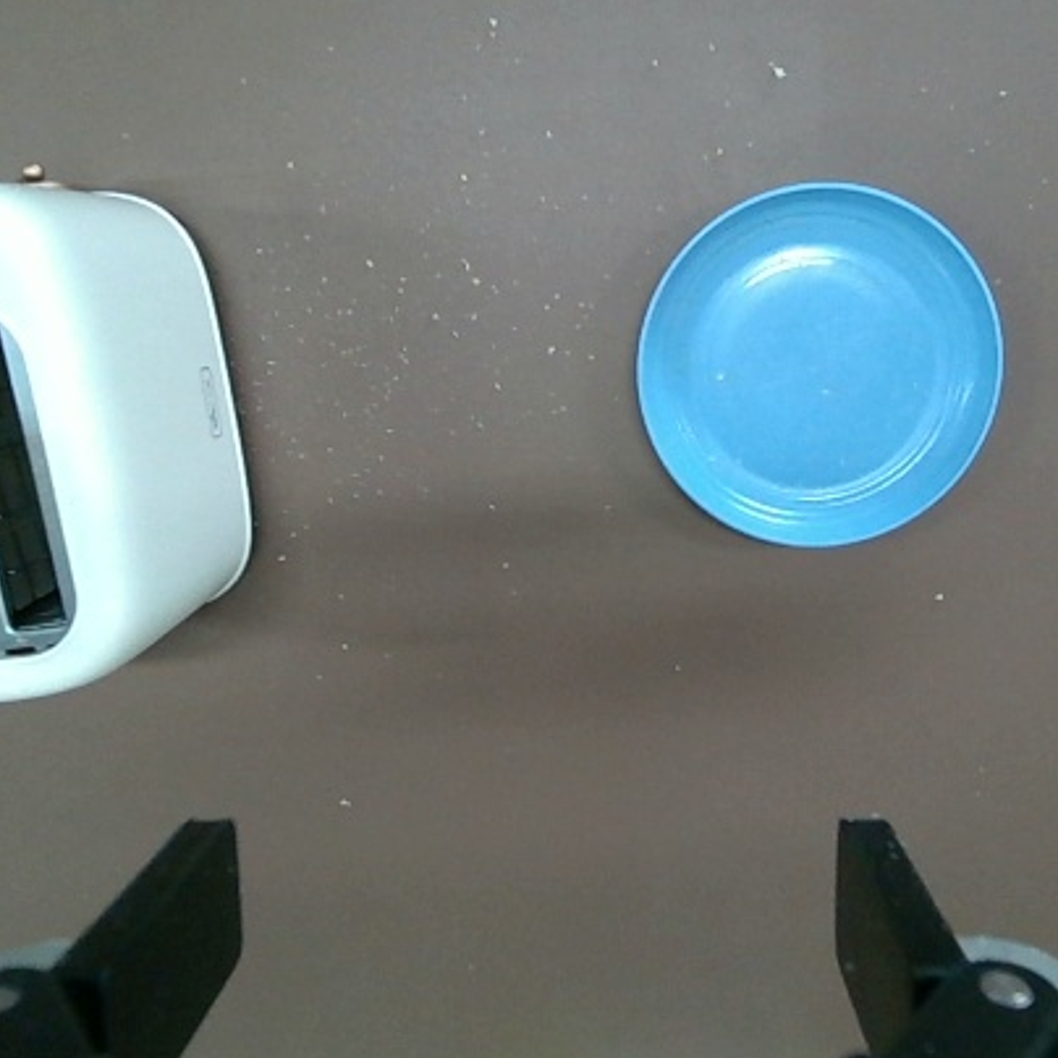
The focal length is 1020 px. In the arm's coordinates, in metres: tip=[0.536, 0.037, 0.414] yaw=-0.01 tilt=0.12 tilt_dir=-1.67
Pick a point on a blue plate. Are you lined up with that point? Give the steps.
Blue plate: at (820, 352)
Going straight down, the gripper lands at: (594, 415)
Gap right in the image ≈ 0.128 m
Gap up in the image ≈ 0.033 m
Image right, in the arm's axes = (cos(yaw), sin(yaw)) = (cos(-0.01), sin(-0.01)) = (1.000, -0.010)
Image up, in the arm's axes = (-sin(yaw), cos(yaw)) = (0.010, 1.000)
Move = gap right * image right + gap up * image up = 0.128 * (1.000, -0.010) + 0.033 * (0.010, 1.000) = (0.128, 0.032) m
Target = tip + move = (0.536, 0.037) + (0.128, 0.032) = (0.664, 0.069) m
Length of the move = sqrt(0.128^2 + 0.032^2) = 0.132 m
Lined up (within 0.02 m)? 0.132 >= 0.02, so no
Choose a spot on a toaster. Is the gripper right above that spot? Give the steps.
Toaster: at (48, 320)
Going straight down, the gripper lands at: (594, 415)
Gap right in the image ≈ -0.216 m
Gap up in the image ≈ 0.071 m
Image right, in the arm's axes = (cos(yaw), sin(yaw)) = (cos(-0.01), sin(-0.01)) = (1.000, -0.010)
Image up, in the arm's axes = (-sin(yaw), cos(yaw)) = (0.010, 1.000)
Move = gap right * image right + gap up * image up = -0.216 * (1.000, -0.010) + 0.071 * (0.010, 1.000) = (-0.215, 0.073) m
Target = tip + move = (0.536, 0.037) + (-0.215, 0.073) = (0.321, 0.110) m
Length of the move = sqrt((-0.215)^2 + 0.073^2) = 0.227 m
Lined up (within 0.02 m)? 0.227 >= 0.02, so no
